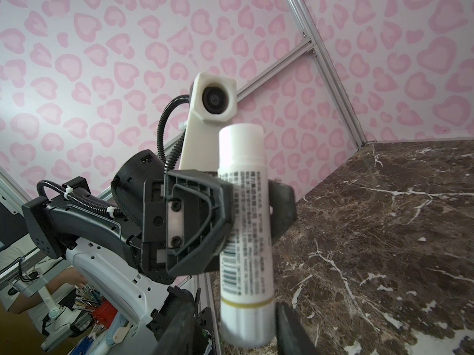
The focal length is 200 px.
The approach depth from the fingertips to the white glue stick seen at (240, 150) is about 1.1 inches.
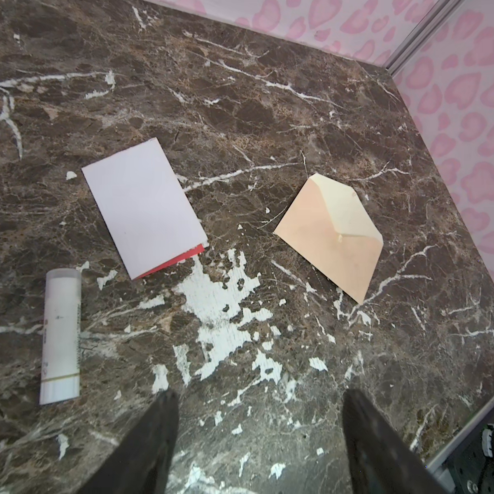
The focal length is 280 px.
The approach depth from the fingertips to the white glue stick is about 4.2 inches.
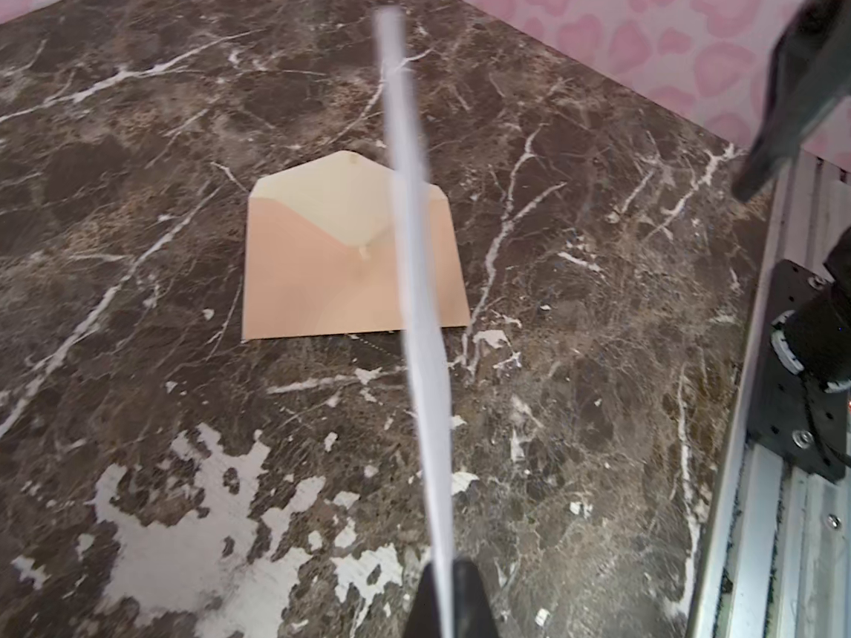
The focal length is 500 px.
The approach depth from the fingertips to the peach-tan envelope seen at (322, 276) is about 10.7 inches.
